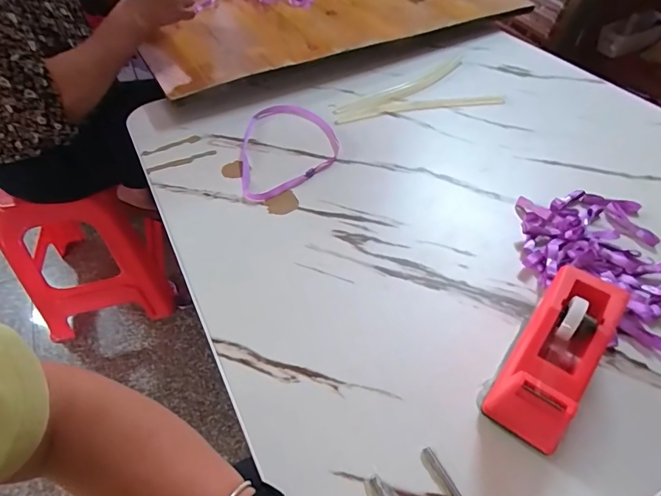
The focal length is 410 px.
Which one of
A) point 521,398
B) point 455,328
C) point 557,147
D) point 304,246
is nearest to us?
point 521,398

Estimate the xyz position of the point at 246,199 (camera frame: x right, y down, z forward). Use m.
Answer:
(-0.114, -0.065, 0.553)

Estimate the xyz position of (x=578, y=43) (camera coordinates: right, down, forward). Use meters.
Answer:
(0.955, -0.788, 1.592)

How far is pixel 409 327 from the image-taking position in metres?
0.422

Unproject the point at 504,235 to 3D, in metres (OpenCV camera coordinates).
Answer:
(0.214, -0.015, 0.509)

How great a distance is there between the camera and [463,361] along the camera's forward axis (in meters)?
0.396

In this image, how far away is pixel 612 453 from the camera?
34.4 centimetres

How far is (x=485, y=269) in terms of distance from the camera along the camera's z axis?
473 mm

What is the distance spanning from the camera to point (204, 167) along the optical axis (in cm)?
60.5

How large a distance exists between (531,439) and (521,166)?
0.399 metres

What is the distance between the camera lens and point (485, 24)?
2.973 ft

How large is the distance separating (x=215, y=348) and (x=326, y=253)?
0.544ft

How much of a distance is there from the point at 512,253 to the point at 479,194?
11.0 centimetres

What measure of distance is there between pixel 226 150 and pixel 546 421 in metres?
0.532

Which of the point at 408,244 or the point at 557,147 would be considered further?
the point at 557,147

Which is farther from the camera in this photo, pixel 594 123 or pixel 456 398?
pixel 594 123

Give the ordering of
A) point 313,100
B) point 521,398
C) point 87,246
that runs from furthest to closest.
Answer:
1. point 87,246
2. point 313,100
3. point 521,398

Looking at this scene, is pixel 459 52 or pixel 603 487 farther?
pixel 459 52

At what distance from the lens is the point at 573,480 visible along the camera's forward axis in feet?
1.083

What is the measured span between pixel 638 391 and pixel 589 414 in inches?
2.32

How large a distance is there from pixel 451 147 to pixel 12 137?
798 millimetres

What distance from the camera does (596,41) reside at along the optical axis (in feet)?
5.250

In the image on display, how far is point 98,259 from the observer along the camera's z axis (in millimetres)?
1463
